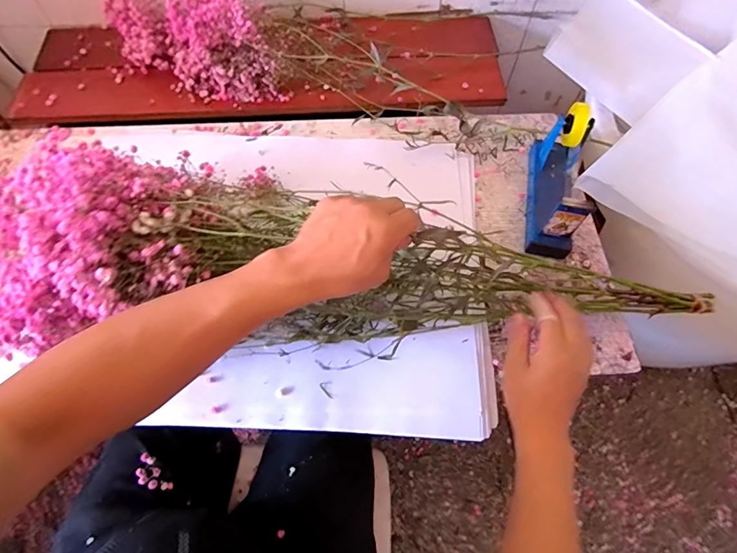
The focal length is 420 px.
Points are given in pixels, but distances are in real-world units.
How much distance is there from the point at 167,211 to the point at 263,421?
275mm

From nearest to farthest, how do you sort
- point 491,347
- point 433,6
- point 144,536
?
point 144,536
point 491,347
point 433,6

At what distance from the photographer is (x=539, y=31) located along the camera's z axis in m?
0.948

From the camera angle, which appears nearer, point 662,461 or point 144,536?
point 144,536

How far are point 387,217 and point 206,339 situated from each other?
0.590 feet

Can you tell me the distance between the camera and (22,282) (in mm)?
449

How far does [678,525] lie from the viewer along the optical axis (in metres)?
1.045

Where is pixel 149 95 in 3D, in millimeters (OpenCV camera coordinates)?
(-408, -337, 793)

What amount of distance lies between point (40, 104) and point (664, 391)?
161.8 centimetres

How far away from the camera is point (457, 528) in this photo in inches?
40.95

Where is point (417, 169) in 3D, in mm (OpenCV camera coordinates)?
(81, -175, 697)

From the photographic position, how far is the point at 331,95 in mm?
786

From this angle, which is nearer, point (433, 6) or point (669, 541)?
point (433, 6)

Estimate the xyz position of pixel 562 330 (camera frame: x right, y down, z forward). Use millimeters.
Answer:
(199, 56, 432)

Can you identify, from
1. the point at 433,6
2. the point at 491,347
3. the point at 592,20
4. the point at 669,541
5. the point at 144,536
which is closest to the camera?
the point at 144,536

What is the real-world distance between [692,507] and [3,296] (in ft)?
4.770

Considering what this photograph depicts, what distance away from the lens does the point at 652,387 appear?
1188 mm

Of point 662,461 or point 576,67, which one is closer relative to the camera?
point 576,67

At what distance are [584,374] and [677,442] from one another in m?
0.989

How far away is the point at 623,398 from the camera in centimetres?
117.0

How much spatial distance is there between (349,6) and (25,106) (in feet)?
2.115

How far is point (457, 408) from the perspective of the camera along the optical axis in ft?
1.756

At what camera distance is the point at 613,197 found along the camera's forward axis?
645 millimetres
